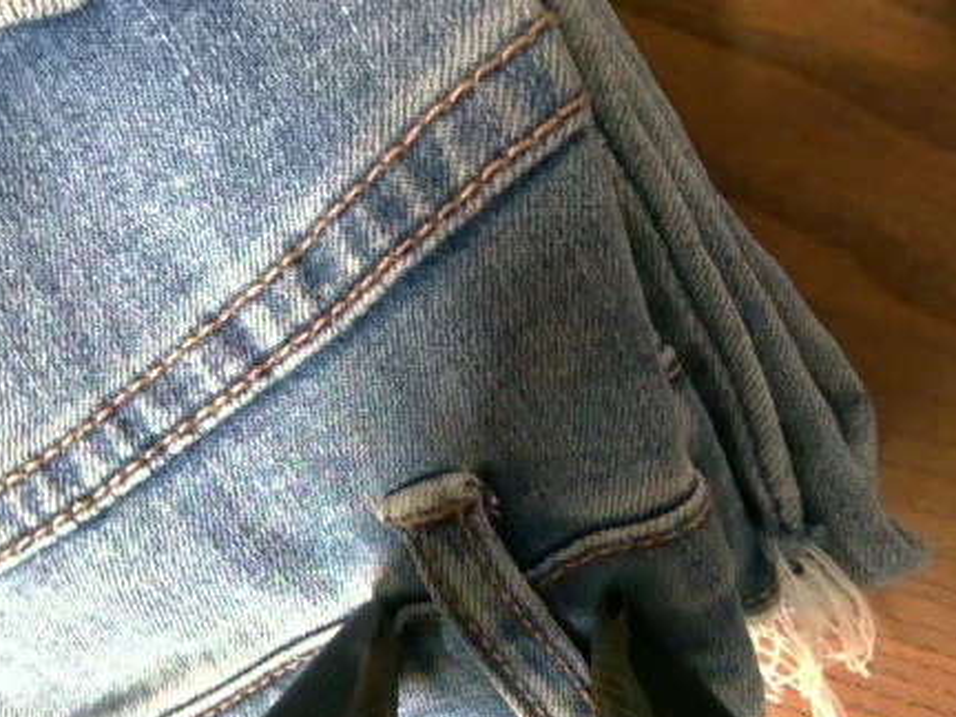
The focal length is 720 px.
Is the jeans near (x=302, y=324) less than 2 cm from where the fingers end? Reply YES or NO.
NO.

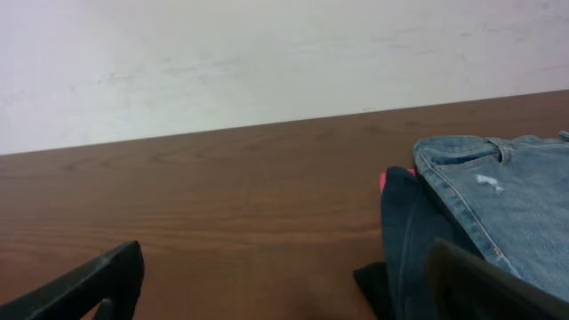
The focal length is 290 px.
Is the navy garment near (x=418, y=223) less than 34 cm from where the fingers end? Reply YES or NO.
YES.

